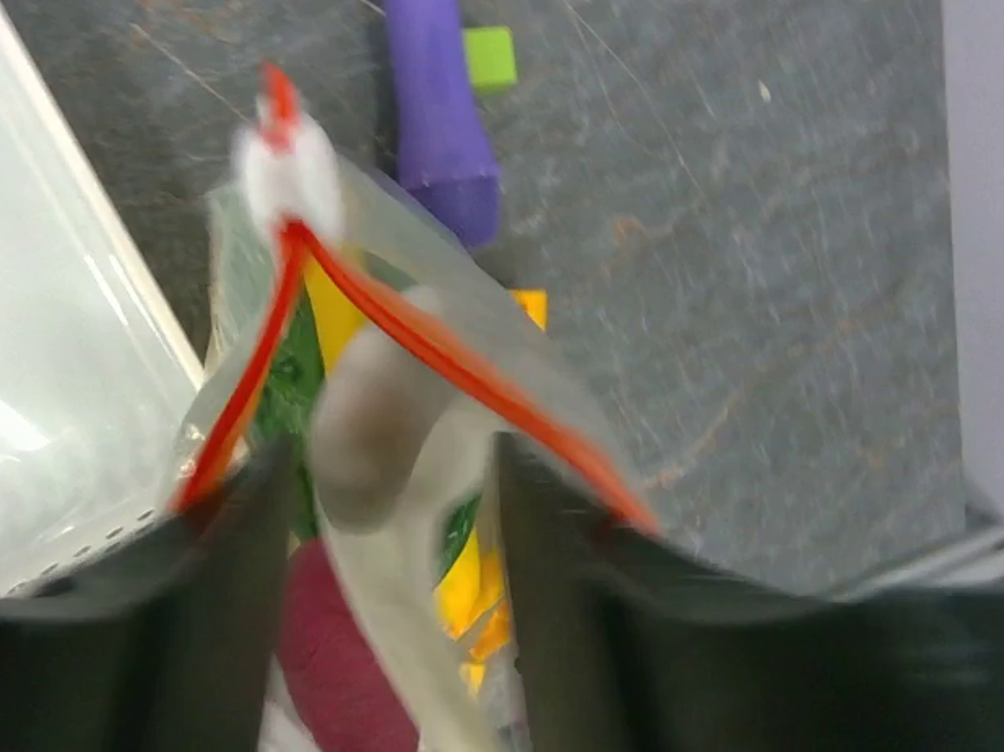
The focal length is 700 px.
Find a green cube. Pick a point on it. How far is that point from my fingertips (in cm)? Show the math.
Where the fingertips would meet: pixel (394, 452), depth ~ 14.9 cm
Green cube: pixel (491, 60), depth ~ 32.5 cm
Forward = object depth - fingertip depth = 32.5 - 14.9 = 17.6 cm
Right of the fingertips ~ 4.2 cm
Down from the fingertips ~ -15.9 cm
Total distance = sqrt(forward**2 + right**2 + down**2) = sqrt(17.6**2 + 4.2**2 + (-15.9)**2) = 24.1 cm
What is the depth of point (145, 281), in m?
0.24
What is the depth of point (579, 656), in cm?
7.9
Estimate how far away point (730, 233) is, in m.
0.41
